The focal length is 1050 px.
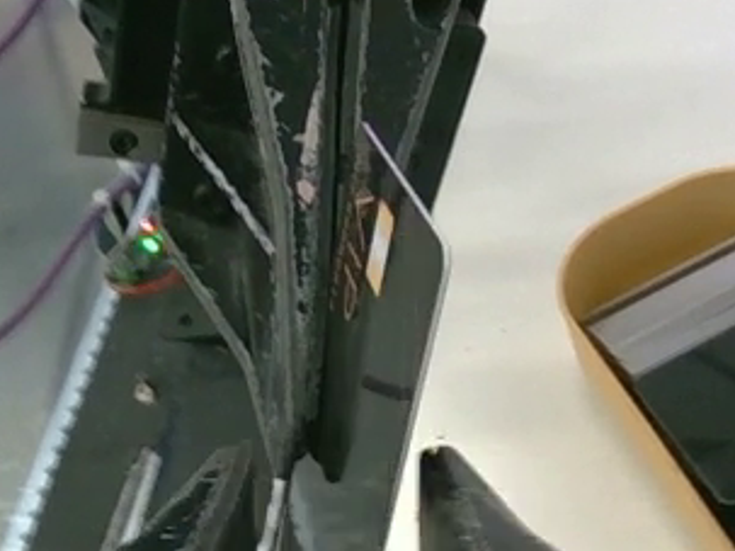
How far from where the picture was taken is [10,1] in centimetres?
79.1

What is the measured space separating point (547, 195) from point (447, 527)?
1.261 feet

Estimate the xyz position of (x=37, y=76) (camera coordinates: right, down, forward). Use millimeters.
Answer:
(-220, -131, 702)

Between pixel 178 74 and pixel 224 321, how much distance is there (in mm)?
49

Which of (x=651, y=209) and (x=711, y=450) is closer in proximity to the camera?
(x=711, y=450)

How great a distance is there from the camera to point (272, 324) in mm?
169

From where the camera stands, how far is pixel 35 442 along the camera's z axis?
47.8 cm

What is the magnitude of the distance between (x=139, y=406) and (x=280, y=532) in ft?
1.053

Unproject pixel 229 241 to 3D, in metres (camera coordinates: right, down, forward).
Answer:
(-0.027, -0.006, 0.205)

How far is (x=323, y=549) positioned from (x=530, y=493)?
23.8 centimetres

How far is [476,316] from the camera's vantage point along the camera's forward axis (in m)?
0.447

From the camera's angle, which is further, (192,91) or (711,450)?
(711,450)

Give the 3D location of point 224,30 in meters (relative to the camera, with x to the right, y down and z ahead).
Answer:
(-0.027, -0.045, 0.199)

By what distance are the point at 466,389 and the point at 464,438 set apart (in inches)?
0.91

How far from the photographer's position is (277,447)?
164 mm

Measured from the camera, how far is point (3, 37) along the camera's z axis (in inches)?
29.56

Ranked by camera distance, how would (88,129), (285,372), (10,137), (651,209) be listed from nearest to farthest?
(285,372), (88,129), (651,209), (10,137)

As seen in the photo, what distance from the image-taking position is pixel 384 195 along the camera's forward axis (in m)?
0.166

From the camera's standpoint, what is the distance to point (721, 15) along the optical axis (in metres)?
0.522

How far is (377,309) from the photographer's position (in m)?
0.162

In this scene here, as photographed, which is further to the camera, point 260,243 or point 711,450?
point 711,450

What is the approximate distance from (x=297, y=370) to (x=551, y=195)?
33.5 centimetres

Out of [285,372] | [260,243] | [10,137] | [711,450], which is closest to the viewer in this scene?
[285,372]
